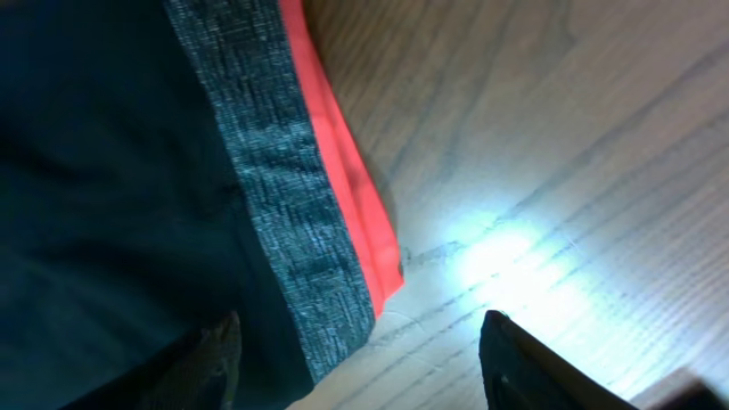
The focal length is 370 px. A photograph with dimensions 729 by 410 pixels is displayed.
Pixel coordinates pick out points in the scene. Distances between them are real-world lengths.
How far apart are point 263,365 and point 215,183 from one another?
4.34 inches

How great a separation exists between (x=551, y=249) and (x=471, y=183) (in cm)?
5.8

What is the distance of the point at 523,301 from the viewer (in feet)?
0.668

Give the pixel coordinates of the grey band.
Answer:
(273, 194)

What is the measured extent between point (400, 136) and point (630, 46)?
10.5cm

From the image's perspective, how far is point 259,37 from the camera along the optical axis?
163mm

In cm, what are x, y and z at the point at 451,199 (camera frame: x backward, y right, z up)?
(-18.5, 4.5, 0.2)

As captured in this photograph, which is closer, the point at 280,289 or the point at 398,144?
the point at 398,144

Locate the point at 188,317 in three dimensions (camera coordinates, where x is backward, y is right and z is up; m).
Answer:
(-0.211, -0.099, -0.065)

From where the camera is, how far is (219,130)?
17.8 centimetres

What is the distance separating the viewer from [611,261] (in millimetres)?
193

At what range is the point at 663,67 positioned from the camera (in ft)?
0.524

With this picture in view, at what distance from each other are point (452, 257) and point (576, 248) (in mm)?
64

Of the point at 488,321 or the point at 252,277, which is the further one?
the point at 252,277

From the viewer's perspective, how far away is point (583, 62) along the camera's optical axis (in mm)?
161

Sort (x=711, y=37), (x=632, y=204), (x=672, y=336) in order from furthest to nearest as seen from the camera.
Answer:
(x=672, y=336) → (x=632, y=204) → (x=711, y=37)

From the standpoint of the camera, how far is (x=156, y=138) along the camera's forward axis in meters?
0.182

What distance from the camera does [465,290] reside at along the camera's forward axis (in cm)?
20.3
